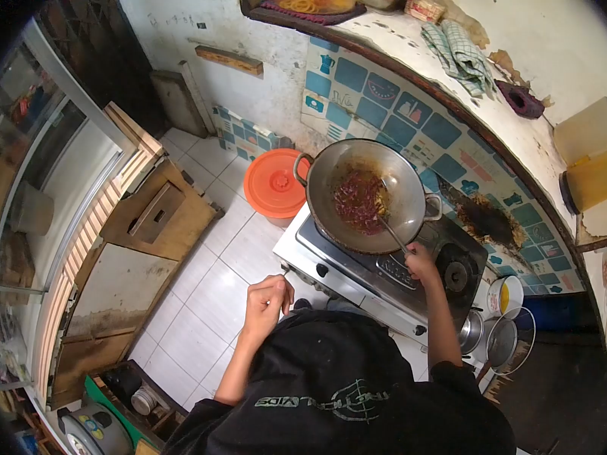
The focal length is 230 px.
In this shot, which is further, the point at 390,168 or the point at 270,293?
the point at 390,168

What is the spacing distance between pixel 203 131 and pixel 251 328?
5.856 ft

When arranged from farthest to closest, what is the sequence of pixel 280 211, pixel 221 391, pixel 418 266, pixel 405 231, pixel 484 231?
pixel 280 211
pixel 484 231
pixel 405 231
pixel 418 266
pixel 221 391

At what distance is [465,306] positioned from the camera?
0.70 metres

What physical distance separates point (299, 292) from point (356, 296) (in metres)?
0.61

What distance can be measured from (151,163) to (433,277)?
0.90 metres

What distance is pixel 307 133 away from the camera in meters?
1.05

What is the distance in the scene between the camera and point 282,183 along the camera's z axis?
118.6 cm

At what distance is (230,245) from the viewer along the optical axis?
4.902 ft

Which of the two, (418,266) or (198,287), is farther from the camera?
(198,287)

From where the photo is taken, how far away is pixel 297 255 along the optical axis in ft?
2.89

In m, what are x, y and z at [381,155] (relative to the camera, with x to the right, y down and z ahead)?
(0.265, -0.248, 0.743)

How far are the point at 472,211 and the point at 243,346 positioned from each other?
2.971 feet

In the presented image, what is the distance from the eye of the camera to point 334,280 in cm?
85.2

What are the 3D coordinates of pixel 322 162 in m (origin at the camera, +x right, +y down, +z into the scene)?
(0.058, -0.197, 0.691)

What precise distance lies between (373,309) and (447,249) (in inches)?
15.03

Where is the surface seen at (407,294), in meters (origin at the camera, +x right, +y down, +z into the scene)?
(0.365, 0.234, 0.741)

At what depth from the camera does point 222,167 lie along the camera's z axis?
1.65 metres

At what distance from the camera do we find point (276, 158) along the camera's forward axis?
1.22 meters

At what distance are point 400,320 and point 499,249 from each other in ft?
1.87

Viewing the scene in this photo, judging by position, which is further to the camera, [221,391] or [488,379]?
[488,379]

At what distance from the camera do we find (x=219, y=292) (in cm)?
141.9

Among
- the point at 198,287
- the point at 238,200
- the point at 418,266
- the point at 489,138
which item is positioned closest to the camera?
the point at 489,138
